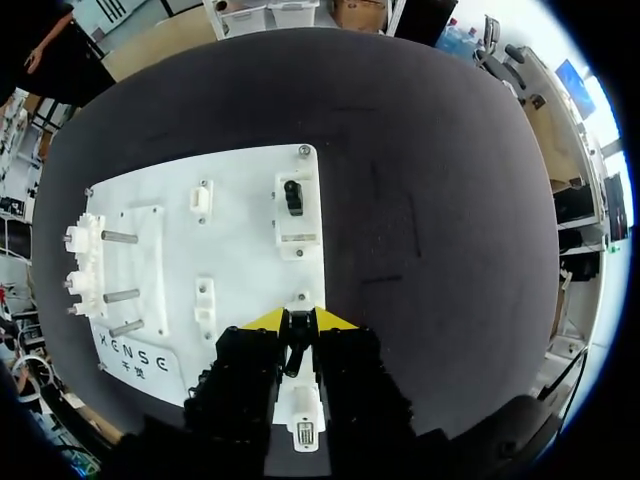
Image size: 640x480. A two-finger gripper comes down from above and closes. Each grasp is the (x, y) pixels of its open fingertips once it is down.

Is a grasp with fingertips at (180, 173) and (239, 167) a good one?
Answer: No

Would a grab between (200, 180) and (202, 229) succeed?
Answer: Yes

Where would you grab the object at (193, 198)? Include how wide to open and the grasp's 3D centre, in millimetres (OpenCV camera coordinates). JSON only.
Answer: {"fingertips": [[186, 203], [220, 201]], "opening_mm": 33, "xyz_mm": [-85, -25, 155]}

